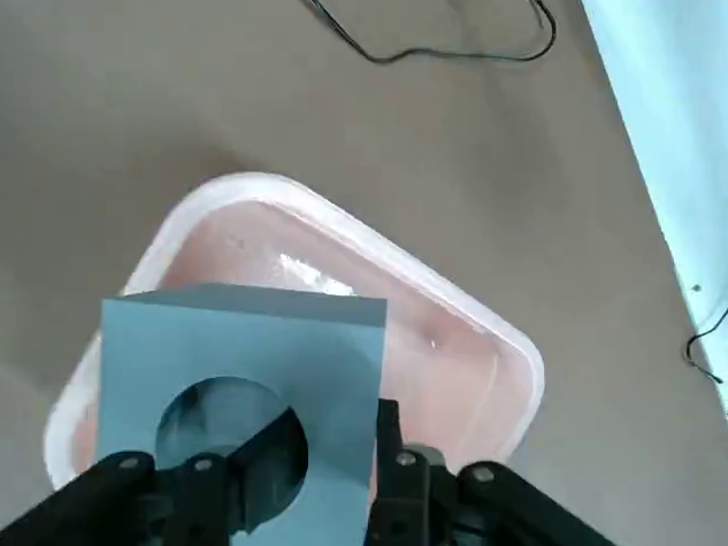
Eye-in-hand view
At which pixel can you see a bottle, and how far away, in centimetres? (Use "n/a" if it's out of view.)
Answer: n/a
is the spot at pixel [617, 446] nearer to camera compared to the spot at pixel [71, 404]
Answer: no
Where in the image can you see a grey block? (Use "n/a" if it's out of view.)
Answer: [243, 343]
